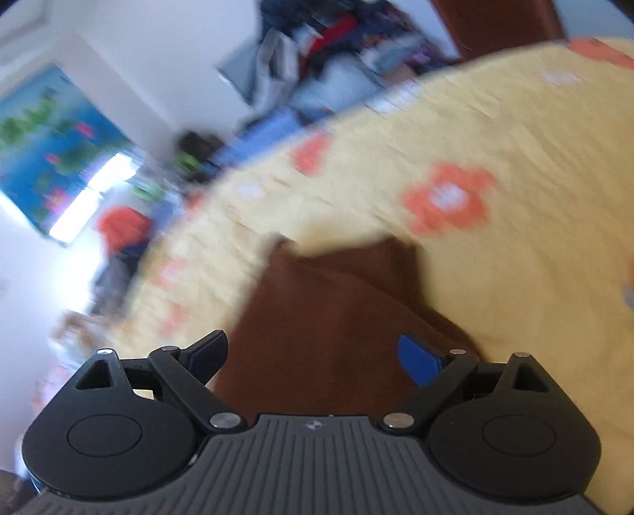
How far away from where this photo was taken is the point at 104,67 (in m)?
1.909

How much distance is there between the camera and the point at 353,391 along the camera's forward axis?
19.2cm

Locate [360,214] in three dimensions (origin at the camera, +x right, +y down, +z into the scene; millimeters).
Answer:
(51, -57, 321)

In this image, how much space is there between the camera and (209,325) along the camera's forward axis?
368 mm

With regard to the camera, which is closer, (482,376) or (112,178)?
(482,376)

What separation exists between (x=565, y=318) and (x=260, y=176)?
0.593 m

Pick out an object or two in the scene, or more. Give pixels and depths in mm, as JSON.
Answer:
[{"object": "garment", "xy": [337, 325], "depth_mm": 230}]

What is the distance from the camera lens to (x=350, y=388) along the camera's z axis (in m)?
0.195

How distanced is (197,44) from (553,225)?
279.9 centimetres

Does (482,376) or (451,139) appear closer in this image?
(482,376)

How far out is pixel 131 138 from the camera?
2.166m

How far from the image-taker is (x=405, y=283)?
0.214 metres

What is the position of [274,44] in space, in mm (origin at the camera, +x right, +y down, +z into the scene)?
(-242, -1340, 1405)

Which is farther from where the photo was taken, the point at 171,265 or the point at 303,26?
the point at 303,26

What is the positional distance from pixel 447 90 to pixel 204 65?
2.520 m

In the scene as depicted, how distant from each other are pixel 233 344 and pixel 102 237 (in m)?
1.560

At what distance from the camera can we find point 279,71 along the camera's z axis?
4.833ft

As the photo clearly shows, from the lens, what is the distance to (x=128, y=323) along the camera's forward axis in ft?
1.942
